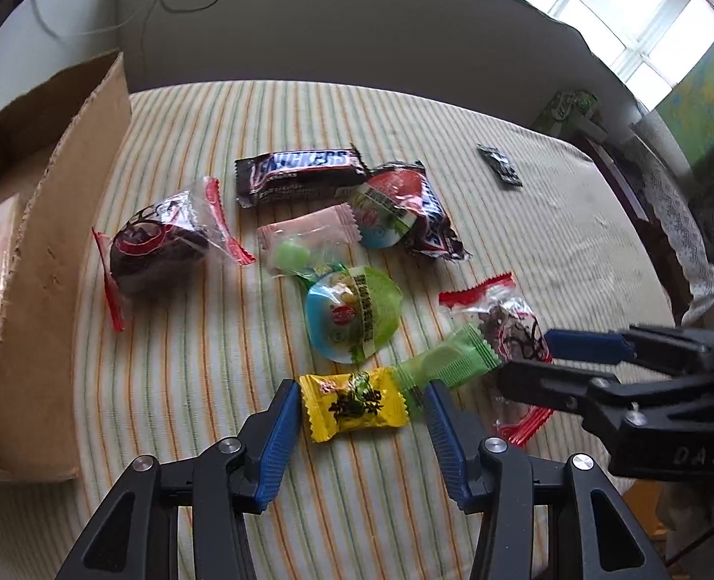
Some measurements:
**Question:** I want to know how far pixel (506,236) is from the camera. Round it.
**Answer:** Approximately 21cm.

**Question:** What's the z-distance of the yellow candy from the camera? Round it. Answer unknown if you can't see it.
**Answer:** It's 12cm away.

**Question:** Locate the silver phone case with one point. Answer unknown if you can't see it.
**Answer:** unknown

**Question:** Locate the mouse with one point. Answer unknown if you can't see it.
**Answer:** unknown

